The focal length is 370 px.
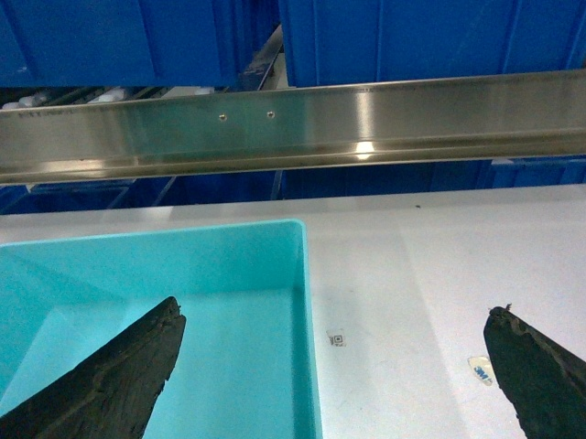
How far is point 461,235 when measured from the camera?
1.537 ft

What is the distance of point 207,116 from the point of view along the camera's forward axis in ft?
1.441

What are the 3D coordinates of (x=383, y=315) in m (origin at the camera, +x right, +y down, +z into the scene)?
(0.089, 0.093, 0.387)

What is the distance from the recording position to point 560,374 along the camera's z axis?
0.074 metres

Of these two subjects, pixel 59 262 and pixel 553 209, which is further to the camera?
pixel 553 209

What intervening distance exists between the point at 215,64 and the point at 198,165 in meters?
0.126

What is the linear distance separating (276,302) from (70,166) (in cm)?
32.9

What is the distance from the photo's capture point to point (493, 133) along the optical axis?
1.451 ft

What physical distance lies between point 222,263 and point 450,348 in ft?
0.797

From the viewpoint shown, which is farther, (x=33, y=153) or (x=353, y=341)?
(x=33, y=153)

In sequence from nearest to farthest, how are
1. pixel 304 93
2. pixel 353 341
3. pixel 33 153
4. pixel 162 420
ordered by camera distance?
pixel 162 420 < pixel 353 341 < pixel 304 93 < pixel 33 153

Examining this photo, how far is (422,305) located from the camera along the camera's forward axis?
1.289ft

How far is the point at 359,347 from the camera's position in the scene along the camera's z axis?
0.360 metres

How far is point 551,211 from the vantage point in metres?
0.492

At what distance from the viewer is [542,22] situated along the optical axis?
379mm

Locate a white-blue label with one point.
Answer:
(481,369)

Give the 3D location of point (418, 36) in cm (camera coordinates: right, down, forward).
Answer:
(12.6, -20.2, 38.3)

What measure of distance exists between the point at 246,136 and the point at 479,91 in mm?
273
